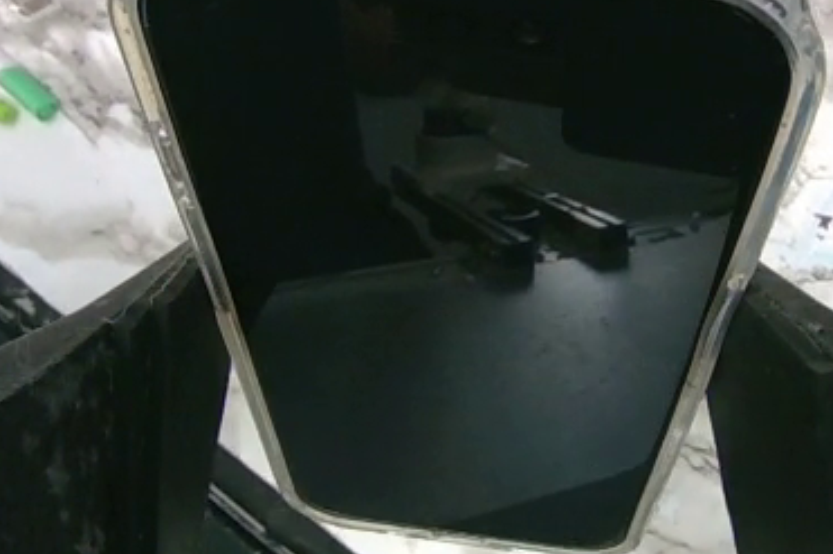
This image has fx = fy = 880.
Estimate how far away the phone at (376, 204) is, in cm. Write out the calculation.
Real size ≈ 7.4 cm
Edges: (169, 178), (757, 253)
Apparent size = √((757 − 169)² + (253 − 178)²) = 593 px
Depth = focal length × real size ÷ apparent size = 880 × 7.4 ÷ 593 = 11.0 cm
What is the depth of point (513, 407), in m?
0.142
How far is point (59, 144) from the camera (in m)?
0.410
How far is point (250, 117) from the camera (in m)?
0.103
